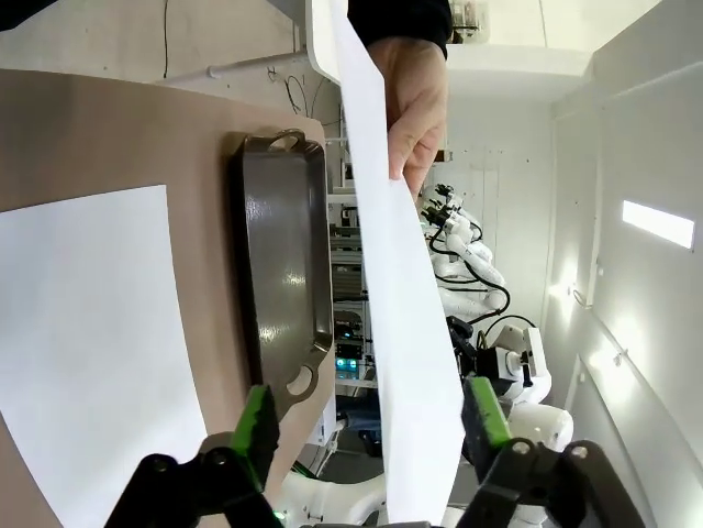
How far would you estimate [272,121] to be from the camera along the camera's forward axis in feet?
1.776

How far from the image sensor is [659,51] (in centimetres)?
158.5

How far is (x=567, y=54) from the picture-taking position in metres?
2.734

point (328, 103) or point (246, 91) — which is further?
point (328, 103)

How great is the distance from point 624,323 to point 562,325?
4.565ft

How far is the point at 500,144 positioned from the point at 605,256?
183.5 centimetres

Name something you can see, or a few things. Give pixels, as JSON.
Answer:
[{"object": "sheet", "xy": [397, 329]}]

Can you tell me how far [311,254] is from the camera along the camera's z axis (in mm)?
705

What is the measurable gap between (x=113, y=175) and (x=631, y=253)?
3118mm

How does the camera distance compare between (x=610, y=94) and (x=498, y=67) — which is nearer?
(x=610, y=94)

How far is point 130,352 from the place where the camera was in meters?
0.299

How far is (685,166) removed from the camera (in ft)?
5.343

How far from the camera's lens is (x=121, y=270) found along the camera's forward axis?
0.944 ft

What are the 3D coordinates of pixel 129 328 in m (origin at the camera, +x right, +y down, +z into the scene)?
(-0.192, 0.040, 0.298)

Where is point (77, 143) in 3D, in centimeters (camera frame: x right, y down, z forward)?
(-20.5, -10.1, 22.9)

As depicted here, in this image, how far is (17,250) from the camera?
187 millimetres

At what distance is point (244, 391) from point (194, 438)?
0.386ft
